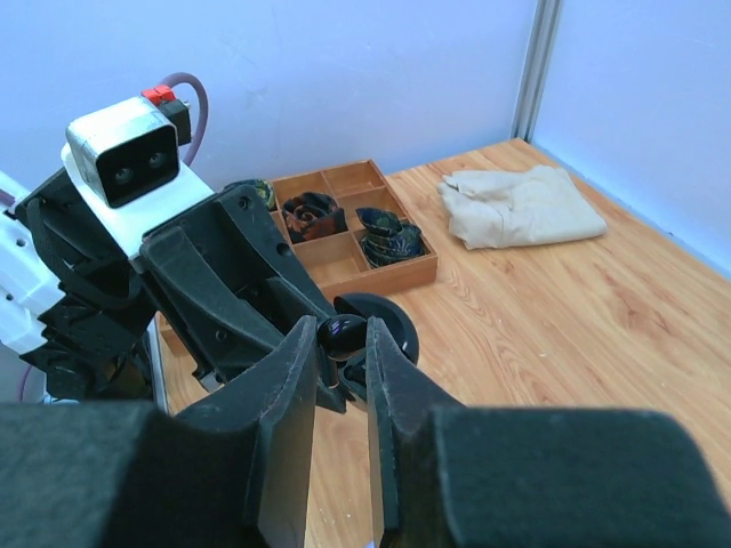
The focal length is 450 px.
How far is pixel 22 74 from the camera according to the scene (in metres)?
0.52

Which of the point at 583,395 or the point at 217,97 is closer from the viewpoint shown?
the point at 583,395

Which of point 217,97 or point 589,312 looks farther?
point 217,97

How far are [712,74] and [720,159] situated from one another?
106 millimetres

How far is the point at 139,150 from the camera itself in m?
0.20

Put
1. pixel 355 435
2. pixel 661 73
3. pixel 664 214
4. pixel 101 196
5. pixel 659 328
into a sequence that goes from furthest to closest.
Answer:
1. pixel 664 214
2. pixel 661 73
3. pixel 659 328
4. pixel 355 435
5. pixel 101 196

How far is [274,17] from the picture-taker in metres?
0.59

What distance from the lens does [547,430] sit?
0.03 metres

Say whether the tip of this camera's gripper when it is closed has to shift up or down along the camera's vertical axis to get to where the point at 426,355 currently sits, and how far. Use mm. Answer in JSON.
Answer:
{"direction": "down", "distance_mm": 79}

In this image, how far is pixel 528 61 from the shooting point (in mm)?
794

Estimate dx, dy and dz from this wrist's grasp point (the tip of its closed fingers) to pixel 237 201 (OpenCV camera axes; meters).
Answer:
(-0.060, -0.056, 0.086)

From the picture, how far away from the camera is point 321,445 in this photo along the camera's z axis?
44.7 centimetres

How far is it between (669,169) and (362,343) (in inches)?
27.27

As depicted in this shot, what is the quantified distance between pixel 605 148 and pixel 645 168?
8.0 cm

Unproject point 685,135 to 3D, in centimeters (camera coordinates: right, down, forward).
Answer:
(44.5, -18.7, 60.5)

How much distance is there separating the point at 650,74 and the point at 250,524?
2.530 feet

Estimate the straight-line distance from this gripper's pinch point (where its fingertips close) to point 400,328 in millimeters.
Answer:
46

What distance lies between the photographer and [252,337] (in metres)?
0.21

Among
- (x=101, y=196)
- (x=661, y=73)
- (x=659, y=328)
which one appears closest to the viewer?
(x=101, y=196)

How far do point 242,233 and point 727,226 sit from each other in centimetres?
66.3

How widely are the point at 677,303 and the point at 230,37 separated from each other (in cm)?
67.3

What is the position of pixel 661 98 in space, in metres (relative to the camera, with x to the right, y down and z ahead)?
(0.423, -0.243, 0.620)

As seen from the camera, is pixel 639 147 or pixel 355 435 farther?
pixel 639 147

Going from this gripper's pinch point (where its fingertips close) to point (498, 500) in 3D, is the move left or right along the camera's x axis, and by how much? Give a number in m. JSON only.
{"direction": "right", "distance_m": 0.016}

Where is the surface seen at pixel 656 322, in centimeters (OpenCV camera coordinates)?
(35.8, 6.3, 53.5)

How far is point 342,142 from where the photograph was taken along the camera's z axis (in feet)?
2.46

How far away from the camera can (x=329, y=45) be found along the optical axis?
0.64 meters
